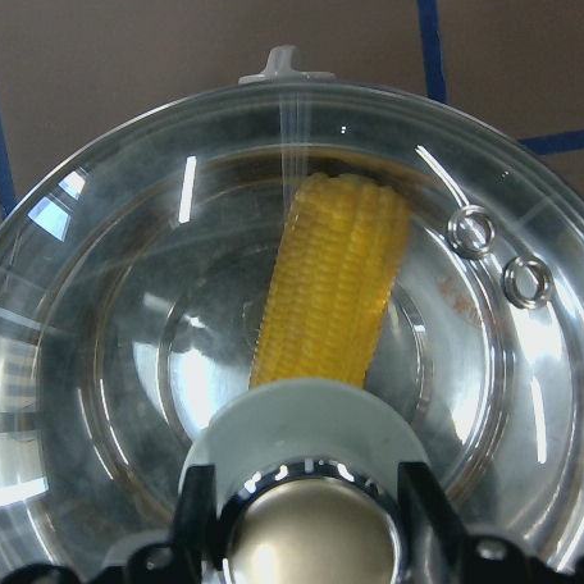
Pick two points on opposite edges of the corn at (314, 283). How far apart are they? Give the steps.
Actual size ≈ 4.9 cm
Edge pixels: (273, 272), (388, 303)
Size in the image = √((388 - 273)² + (303 - 272)²) = 119 px
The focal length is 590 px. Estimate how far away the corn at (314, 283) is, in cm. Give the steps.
Depth = focal length · actual size / size in the image = 590 · 4.9 / 119 = 24.3 cm
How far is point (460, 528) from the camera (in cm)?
12.0
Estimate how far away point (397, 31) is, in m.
0.309
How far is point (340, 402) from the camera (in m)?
0.161
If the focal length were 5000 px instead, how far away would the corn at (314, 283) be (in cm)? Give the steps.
Depth = focal length · actual size / size in the image = 5000 · 4.9 / 119 = 205.9 cm
